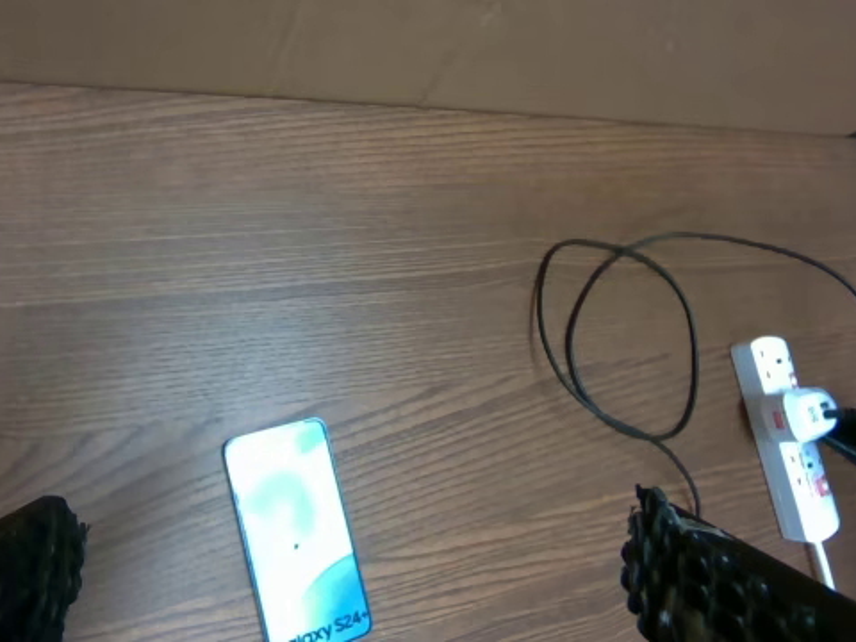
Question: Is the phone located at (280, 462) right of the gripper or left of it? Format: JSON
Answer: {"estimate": "left"}

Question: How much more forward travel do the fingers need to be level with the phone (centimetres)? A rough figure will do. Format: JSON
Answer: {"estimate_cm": 26}

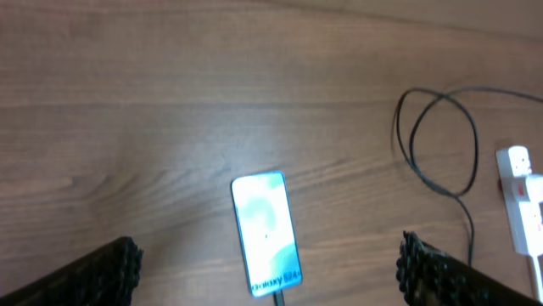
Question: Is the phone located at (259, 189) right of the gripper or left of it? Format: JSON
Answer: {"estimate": "left"}

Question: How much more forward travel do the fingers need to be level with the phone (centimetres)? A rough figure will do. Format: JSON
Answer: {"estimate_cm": 25}

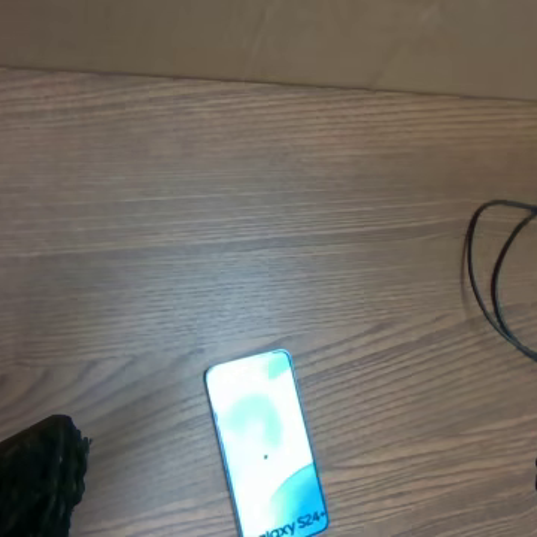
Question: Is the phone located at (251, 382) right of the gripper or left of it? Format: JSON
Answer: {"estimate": "left"}

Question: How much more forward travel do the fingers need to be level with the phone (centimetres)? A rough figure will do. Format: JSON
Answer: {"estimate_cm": 26}

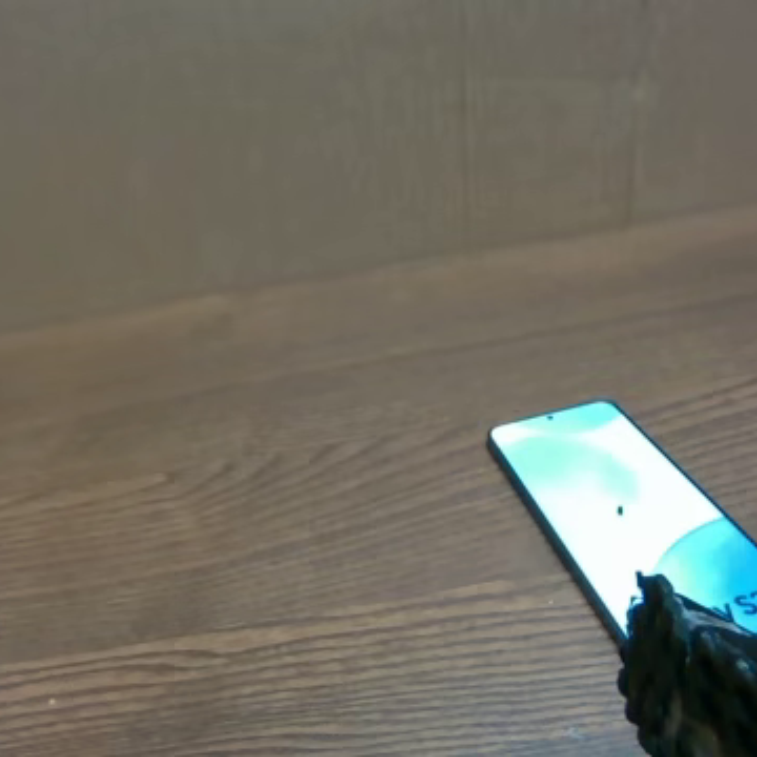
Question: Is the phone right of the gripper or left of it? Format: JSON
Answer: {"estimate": "right"}

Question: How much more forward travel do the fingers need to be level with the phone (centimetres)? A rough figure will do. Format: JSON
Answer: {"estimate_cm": 18}

